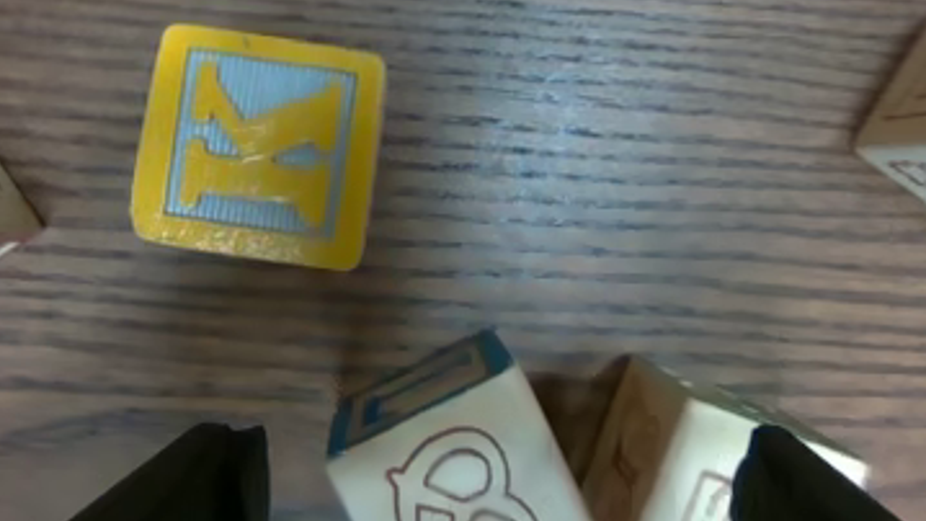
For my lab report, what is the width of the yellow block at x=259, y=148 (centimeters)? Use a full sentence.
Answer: The estimated width of the yellow block at x=259, y=148 is 3.1 cm.
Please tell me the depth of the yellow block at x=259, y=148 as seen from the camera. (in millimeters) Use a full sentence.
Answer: The camera sees the yellow block at x=259, y=148 at a depth of 111 mm.
